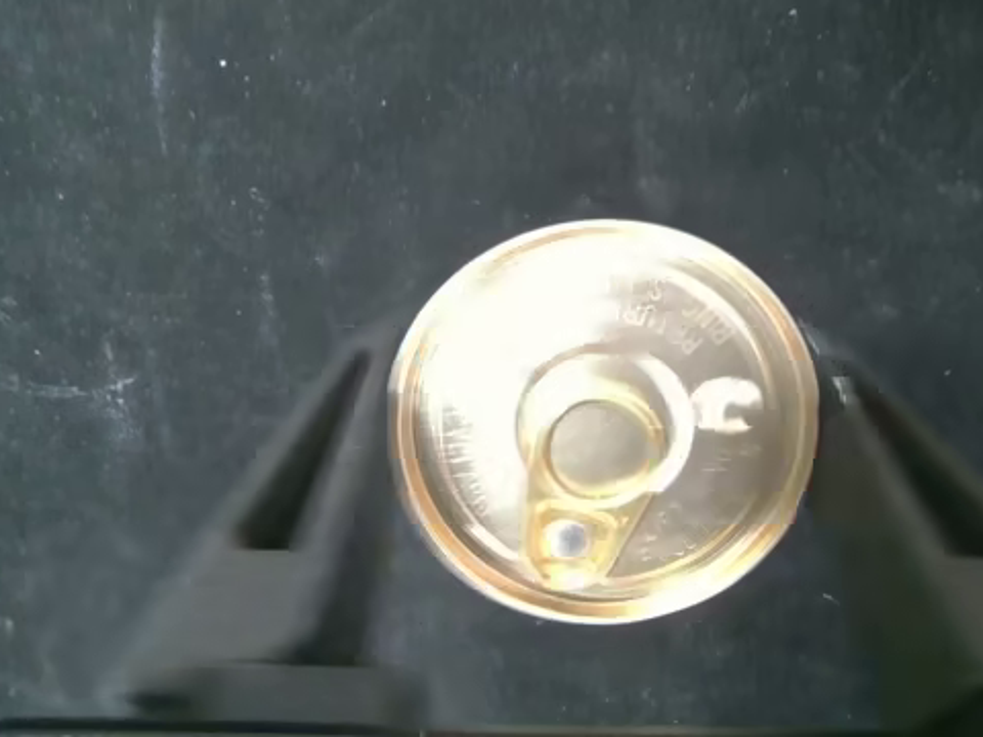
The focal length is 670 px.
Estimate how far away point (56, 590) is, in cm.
15.0
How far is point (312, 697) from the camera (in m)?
0.06
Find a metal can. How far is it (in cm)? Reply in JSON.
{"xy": [607, 392], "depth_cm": 10.7}
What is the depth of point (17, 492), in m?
0.14
